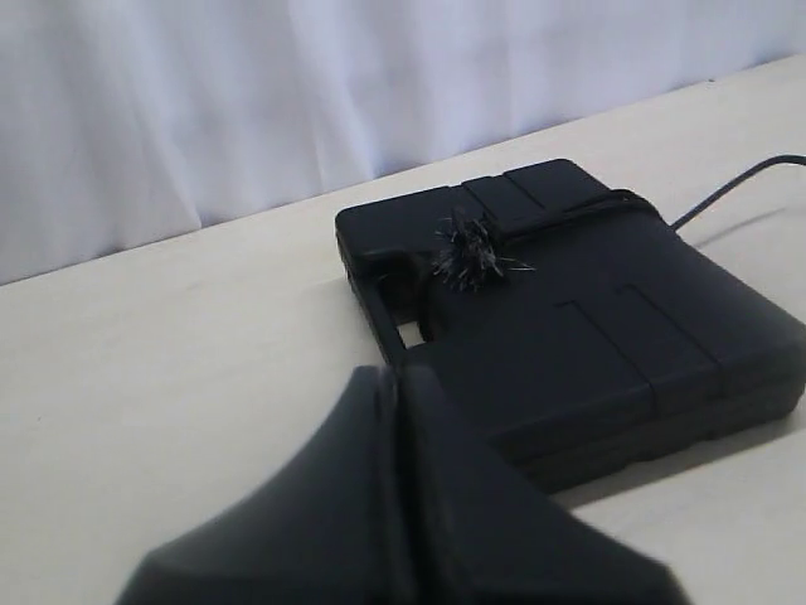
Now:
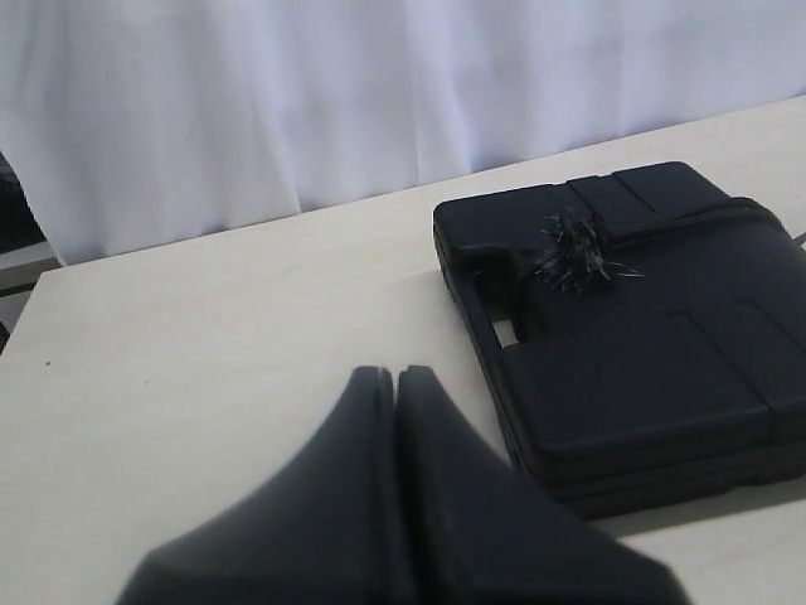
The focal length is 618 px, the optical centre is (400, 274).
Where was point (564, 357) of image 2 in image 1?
[464, 354]
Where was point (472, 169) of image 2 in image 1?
[376, 175]
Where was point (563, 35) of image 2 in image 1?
[452, 41]
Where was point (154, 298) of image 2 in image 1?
[42, 329]
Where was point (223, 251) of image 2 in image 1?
[118, 273]
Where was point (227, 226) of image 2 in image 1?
[122, 246]
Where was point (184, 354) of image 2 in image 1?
[78, 386]
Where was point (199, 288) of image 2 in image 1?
[93, 314]
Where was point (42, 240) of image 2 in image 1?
out of view
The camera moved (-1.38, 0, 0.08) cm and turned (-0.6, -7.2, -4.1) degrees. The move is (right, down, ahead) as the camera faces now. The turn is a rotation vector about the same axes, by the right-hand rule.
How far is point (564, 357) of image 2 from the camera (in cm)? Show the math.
In image 1: (464, 354)
Lens distortion: small
With the camera's turn undone = (464, 354) rotated by (0.6, 7.2, 4.1) degrees = (538, 356)
Disparity in x = 538 − 564 = -26 px
Pixels from centre = 538 − 400 = 138 px
Depth = (focal length × move right − pixels from centre × move ahead) / disparity = (618 × (-1.38) − 138 × 0.08) / (-26) = (-852.84 − 11.04) / (-26) = -863.88 / (-26) = 33.2 cm
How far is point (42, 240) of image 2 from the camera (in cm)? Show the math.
In image 1: out of view, so can't triangulate
Depth ≈ 67.3 cm
